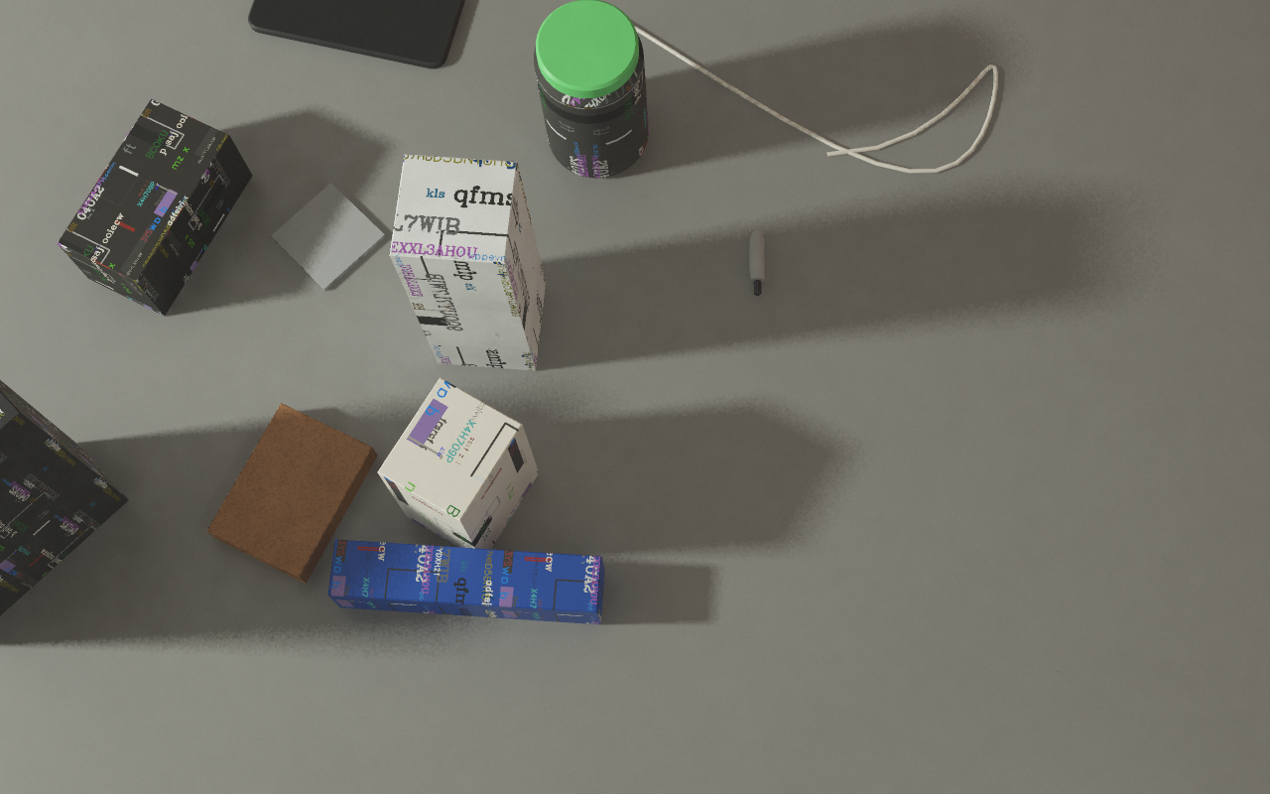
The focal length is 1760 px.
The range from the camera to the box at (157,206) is 1.26 m.
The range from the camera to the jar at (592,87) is 1.19 m.
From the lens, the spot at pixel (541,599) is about 1.18 m away.
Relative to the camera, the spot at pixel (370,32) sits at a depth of 1.36 m.
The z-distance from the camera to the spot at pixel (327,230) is 1.32 m.
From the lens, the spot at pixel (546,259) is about 1.31 m away.
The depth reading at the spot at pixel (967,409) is 1.26 m.
